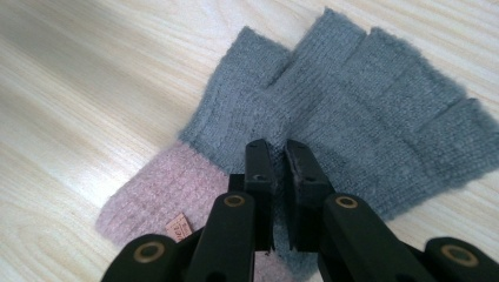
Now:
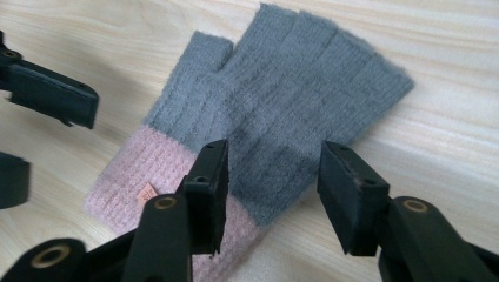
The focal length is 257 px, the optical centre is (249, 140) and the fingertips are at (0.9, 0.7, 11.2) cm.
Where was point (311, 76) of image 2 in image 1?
[369, 117]
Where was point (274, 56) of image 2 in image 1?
[331, 83]
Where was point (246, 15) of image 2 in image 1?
[292, 20]
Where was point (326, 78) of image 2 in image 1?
[388, 121]
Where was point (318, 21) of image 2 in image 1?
[394, 43]
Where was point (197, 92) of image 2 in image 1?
[241, 112]
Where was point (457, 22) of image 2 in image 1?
out of view
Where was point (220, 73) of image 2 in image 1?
[270, 90]
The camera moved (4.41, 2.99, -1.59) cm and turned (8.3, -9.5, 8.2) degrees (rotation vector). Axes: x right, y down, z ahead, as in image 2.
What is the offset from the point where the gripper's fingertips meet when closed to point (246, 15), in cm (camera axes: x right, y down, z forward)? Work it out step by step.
Same point in image 1: (292, 20)
Lens distortion: small
Without the rotation = (292, 20) rotated by (-8.3, 9.5, -8.2) degrees = (319, 52)
Parallax in x = 319 - 246 = 73 px
Pixels from centre = 319 - 249 = 70 px
Depth = (focal length × move right - pixels from centre × move ahead) / parallax = (257 × 4.41 - 70 × (-1.59)) / 73 = (1133.37 - (-111.3)) / 73 = 1244.67 / 73 = 17.1 cm
Right of the camera = (x - centre x) × depth / focal length = (246 - 249) × 17.1 / 257 = -0.2 cm
Down from the camera = (y - centre y) × depth / focal length = (15 - 140) × 17.1 / 257 = -8.3 cm
Offset = (right, down, depth) - fingertips = (-0.2, -8.3, 17.1) - (0.9, 0.7, 11.2) = (-1.1, -9.0, 5.9) cm
Between the fingers? no
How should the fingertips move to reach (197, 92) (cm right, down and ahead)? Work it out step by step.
Same point in image 1: (241, 112)
Lens distortion: small
Without the rotation = (241, 112) rotated by (-8.3, 9.5, -8.2) degrees = (282, 148)
Parallax in x = 282 - 197 = 85 px
Pixels from centre = 282 - 249 = 33 px
Depth = (focal length × move right - pixels from centre × move ahead) / parallax = (257 × 4.41 - 33 × (-1.59)) / 85 = (1133.37 - (-52.47)) / 85 = 1185.84 / 85 = 14.0 cm
Right of the camera = (x - centre x) × depth / focal length = (197 - 249) × 14.0 / 257 = -2.8 cm
Down from the camera = (y - centre y) × depth / focal length = (92 - 140) × 14.0 / 257 = -2.6 cm
Offset = (right, down, depth) - fingertips = (-2.8, -2.6, 14.0) - (0.9, 0.7, 11.2) = (-3.7, -3.3, 2.8) cm
Between the fingers? no
